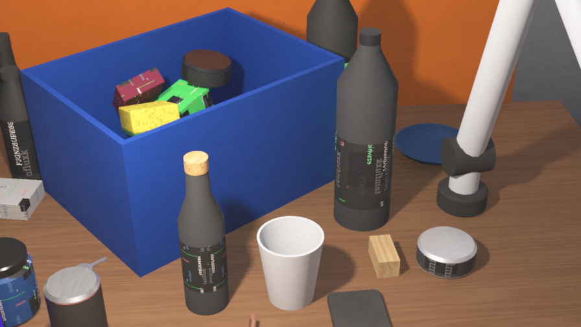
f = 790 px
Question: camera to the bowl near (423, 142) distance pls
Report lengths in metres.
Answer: 1.439 m or so.

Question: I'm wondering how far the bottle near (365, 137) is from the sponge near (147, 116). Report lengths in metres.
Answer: About 0.313 m.

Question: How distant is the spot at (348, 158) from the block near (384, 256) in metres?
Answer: About 0.152 m.

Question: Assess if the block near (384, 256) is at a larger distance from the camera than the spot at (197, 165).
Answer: yes

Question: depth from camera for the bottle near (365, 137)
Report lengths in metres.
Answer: It's 1.130 m away.

